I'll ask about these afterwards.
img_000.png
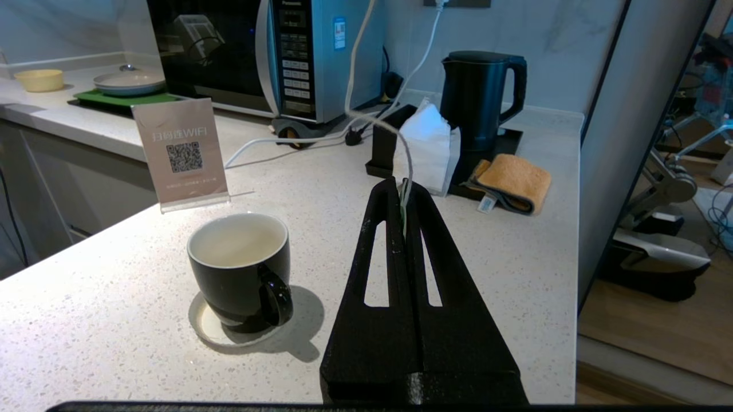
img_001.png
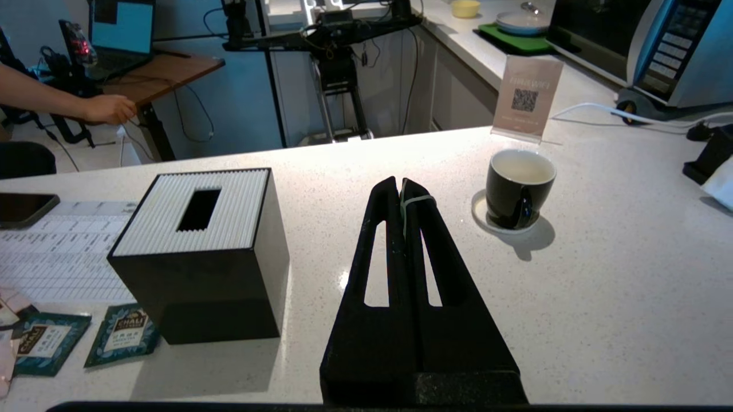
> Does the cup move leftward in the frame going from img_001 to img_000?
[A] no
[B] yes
B
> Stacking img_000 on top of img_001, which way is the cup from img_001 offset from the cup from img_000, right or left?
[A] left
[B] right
B
